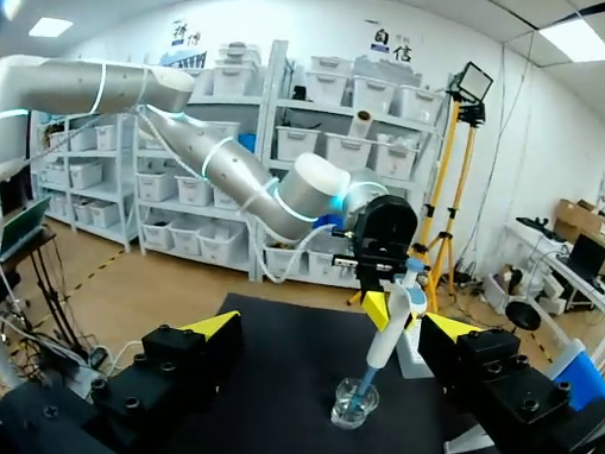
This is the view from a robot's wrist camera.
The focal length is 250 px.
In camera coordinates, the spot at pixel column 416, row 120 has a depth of 143.9cm.
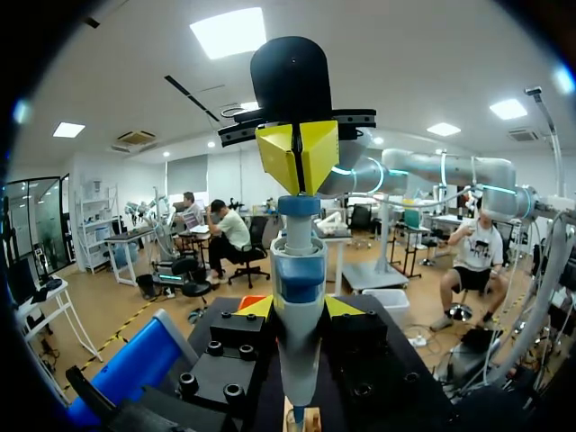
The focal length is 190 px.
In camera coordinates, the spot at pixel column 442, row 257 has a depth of 293.7cm.
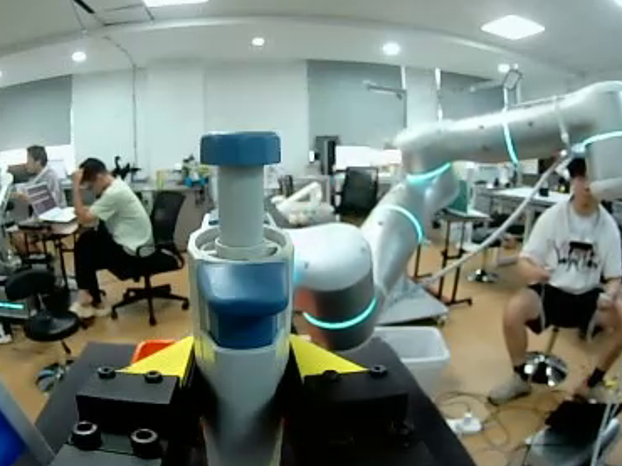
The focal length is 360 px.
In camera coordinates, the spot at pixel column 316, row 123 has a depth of 535.4cm.
